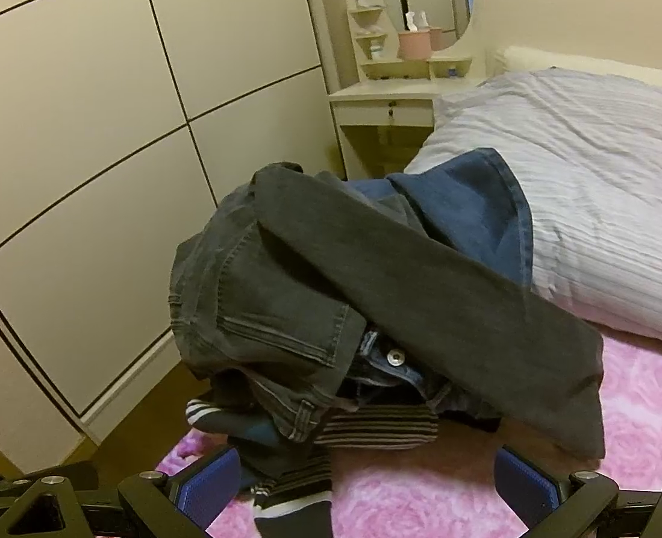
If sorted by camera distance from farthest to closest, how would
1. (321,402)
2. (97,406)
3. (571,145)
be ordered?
(97,406) → (571,145) → (321,402)

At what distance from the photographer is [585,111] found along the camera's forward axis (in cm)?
92.2

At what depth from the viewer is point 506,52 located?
1278mm

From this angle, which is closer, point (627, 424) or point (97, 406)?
point (627, 424)

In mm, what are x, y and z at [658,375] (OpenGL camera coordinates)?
(502, -146, -544)

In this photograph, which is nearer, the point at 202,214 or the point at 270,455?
the point at 270,455

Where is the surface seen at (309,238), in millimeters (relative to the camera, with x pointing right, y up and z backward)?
(-20, 29, -418)

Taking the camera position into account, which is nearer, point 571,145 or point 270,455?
point 270,455

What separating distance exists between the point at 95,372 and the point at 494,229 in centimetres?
119.7

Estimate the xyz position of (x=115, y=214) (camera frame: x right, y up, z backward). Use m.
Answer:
(-0.597, 0.168, -1.149)

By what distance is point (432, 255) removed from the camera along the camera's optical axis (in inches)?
15.41

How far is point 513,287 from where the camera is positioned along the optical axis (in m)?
0.390

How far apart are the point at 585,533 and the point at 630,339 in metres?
0.712

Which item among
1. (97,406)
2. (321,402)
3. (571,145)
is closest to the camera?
(321,402)

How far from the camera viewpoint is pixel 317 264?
1.351 feet

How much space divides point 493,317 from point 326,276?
0.158 m

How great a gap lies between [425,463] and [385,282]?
10.37 inches

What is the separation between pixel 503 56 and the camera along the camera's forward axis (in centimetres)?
127.9

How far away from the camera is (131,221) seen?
119.5 centimetres

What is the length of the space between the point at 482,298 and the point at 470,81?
121.0cm

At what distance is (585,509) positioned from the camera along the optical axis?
0.213 feet

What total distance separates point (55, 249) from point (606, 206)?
1254mm

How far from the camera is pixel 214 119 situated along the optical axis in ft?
4.315
